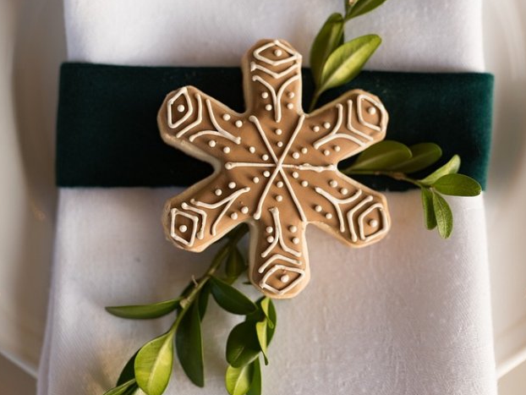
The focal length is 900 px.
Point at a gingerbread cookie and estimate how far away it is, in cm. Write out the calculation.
Pixel: (274, 167)
Edges: (243, 60), (307, 282)
Apparent size = sqrt((307 - 243)^2 + (282 - 60)^2) = 231 px
Real size: about 7.6 cm
Depth = focal length * real size / apparent size = 900 * 7.6 / 231 = 29.6 cm
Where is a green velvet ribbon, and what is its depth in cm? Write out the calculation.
Pixel: (142, 156)
Edges: (59, 125), (489, 112)
Apparent size = sqrt((489 - 59)^2 + (125 - 112)^2) = 430 px
Real size: about 14.9 cm
Depth = focal length * real size / apparent size = 900 * 14.9 / 430 = 31.2 cm
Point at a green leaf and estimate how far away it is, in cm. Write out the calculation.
Pixel: (191, 346)
Edges: (189, 309), (195, 384)
Apparent size = sqrt((195 - 189)^2 + (384 - 309)^2) = 75 px
Real size: about 2.5 cm
Depth = focal length * real size / apparent size = 900 * 2.5 / 75 = 30.0 cm
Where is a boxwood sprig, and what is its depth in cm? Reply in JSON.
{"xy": [358, 2], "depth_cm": 30.8}
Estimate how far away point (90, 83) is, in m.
0.310
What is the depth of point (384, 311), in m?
0.311
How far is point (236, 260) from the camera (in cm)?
31.2
